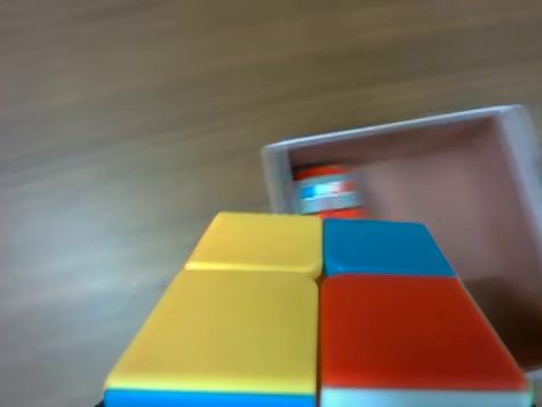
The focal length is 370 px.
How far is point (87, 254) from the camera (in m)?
0.324
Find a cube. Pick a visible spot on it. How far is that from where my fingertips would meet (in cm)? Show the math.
Where the fingertips would meet: at (316, 334), depth ≈ 9.5 cm
Cube: at (370, 247), depth ≈ 8.0 cm
Forward = object depth − fingertip depth = 8.0 − 9.5 = -1.5 cm
Right of the fingertips ≈ 1.2 cm
Down from the fingertips ≈ -2.5 cm
Total distance = √(forward² + right² + down²) = √((-1.5)² + 1.2² + (-2.5)²) = 3.2 cm
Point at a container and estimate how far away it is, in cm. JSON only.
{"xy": [448, 167], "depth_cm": 36.1}
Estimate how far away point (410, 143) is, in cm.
32.0
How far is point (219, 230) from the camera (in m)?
0.085
